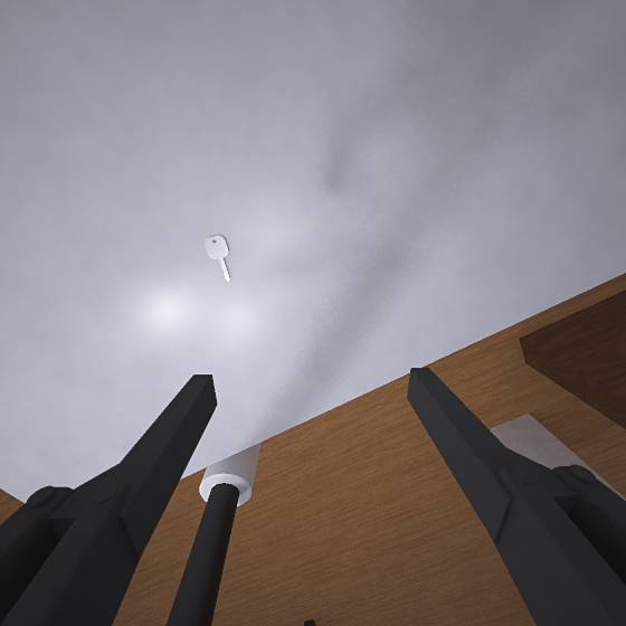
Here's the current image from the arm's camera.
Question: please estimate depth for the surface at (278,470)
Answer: 1459 mm

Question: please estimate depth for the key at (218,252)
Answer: 295 mm

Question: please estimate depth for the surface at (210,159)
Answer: 263 mm

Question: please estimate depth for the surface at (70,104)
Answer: 241 mm

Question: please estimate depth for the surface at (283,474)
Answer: 1475 mm

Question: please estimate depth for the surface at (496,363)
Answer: 1240 mm

